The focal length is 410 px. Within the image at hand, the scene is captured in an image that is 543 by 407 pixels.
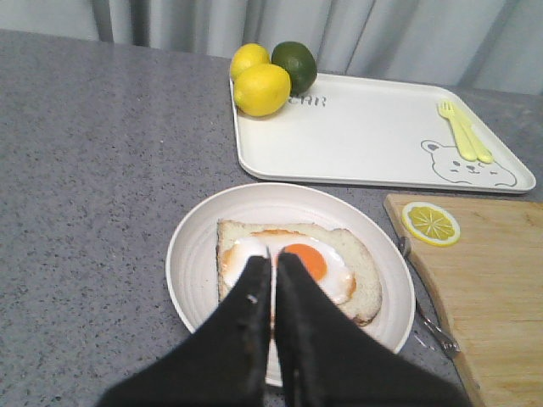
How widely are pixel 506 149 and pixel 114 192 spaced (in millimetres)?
506

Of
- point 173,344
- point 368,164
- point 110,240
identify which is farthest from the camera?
point 368,164

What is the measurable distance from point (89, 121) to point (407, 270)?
37.5 cm

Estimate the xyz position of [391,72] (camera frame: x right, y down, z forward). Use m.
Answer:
(0.227, -0.213, 0.794)

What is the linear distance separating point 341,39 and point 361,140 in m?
0.225

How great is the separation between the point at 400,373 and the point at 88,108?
1.671ft

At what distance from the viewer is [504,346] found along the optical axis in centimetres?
32.7

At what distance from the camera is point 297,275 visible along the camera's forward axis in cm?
10.4

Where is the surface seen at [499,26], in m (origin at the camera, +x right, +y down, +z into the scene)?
(0.394, -0.274, 0.728)

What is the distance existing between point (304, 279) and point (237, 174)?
13.99 inches

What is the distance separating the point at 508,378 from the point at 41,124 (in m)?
0.498

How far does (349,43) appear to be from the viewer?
69.4 cm

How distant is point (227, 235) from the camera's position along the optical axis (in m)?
0.354

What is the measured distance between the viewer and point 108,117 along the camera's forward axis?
0.491 meters

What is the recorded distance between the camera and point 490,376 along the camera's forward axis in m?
0.305

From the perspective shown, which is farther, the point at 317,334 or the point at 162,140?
the point at 162,140

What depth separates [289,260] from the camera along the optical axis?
0.113 m

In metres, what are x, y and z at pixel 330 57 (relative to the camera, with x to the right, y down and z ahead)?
(0.099, -0.216, 0.708)

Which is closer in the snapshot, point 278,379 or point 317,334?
point 317,334

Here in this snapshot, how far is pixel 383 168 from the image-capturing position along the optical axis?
508 mm

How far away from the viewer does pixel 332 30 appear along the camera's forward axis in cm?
68.2

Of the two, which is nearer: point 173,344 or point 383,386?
point 383,386

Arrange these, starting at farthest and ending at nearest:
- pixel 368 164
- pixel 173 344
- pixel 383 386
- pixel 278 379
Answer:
pixel 368 164 > pixel 173 344 > pixel 278 379 > pixel 383 386
